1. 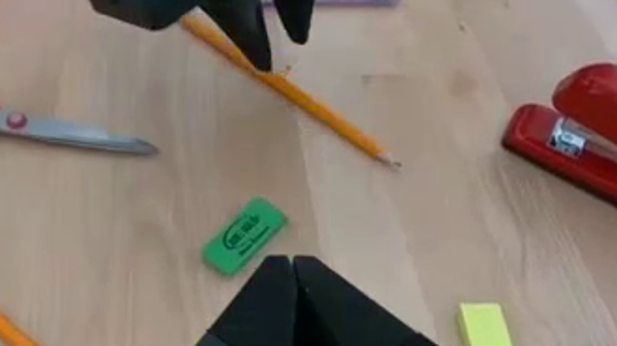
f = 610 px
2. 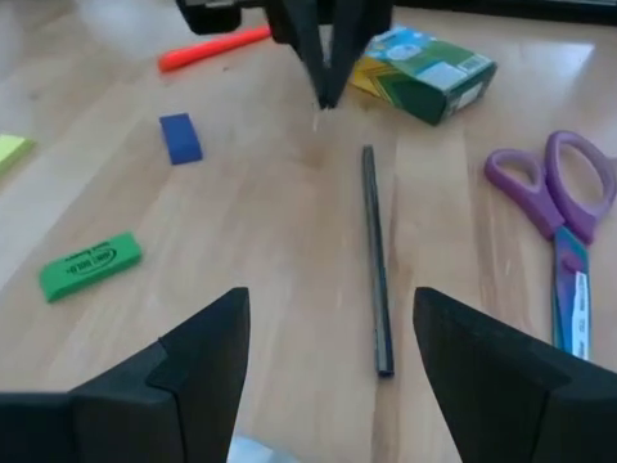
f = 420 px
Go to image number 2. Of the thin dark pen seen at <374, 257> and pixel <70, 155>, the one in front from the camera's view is the thin dark pen seen at <374, 257>.
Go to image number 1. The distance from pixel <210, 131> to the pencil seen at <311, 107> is 6 centimeters.
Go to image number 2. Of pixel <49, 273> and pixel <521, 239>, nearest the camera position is pixel <49, 273>.
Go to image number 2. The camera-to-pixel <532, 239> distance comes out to 24 centimeters.
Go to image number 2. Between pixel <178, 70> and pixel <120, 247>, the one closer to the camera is pixel <120, 247>.
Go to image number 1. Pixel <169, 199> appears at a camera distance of 31 centimeters.
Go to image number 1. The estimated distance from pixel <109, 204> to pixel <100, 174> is 2 centimeters.
